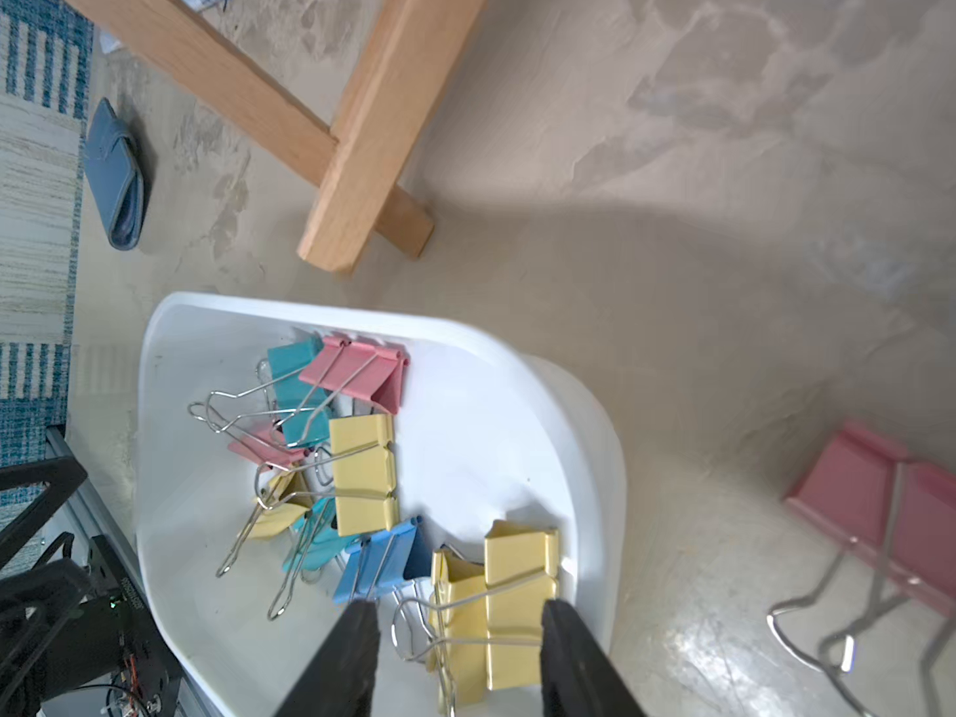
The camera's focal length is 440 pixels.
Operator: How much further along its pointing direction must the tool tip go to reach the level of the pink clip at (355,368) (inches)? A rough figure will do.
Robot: 4in.
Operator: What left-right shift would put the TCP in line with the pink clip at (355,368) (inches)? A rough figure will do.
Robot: 2in left.
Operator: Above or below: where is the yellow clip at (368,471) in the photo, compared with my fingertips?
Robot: Above.
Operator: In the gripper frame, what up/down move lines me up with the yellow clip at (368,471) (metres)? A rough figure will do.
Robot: 0.04m down.
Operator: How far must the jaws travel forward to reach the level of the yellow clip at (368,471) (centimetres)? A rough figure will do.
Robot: 10cm.
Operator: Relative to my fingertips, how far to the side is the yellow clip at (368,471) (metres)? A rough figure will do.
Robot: 0.04m left.
